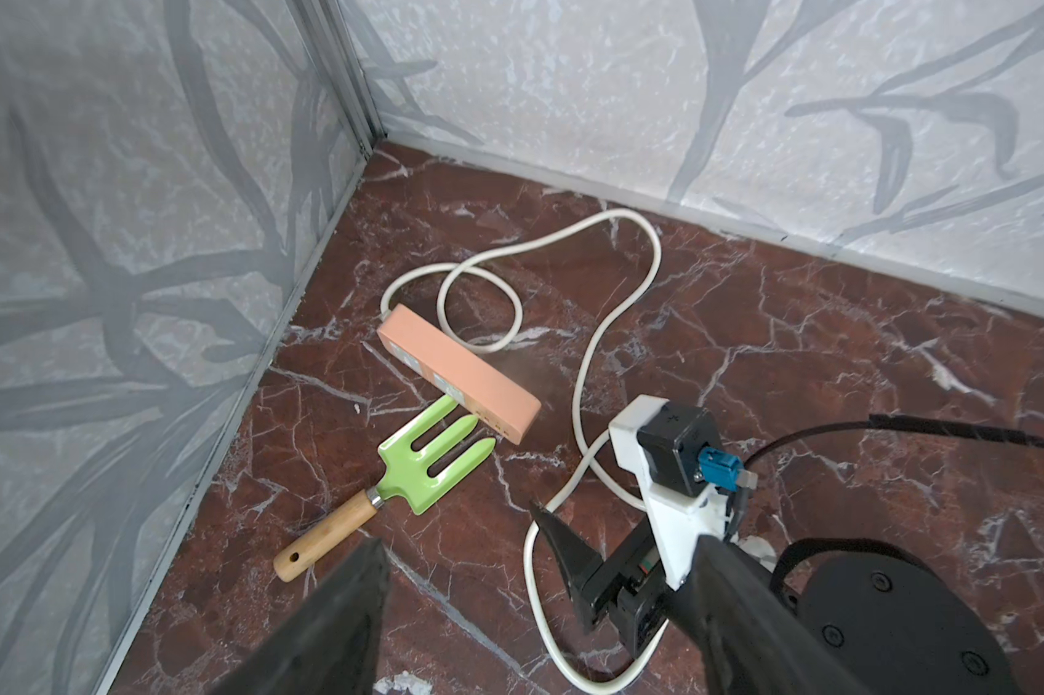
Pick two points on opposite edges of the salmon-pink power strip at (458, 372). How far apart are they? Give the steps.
Physical size: about 15.4 cm
Opposite edges: (385, 320), (530, 424)
Size in the image = sqrt((530 - 385)^2 + (424 - 320)^2) = 178 px
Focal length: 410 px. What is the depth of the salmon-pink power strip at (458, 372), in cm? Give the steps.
Depth = focal length * physical size / size in the image = 410 * 15.4 / 178 = 35.5 cm
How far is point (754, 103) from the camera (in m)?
0.383
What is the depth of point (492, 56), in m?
0.405
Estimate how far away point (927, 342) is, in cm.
44.8
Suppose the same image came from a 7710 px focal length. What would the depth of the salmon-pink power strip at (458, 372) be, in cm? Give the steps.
Depth = focal length * physical size / size in the image = 7710 * 15.4 / 178 = 667.0 cm
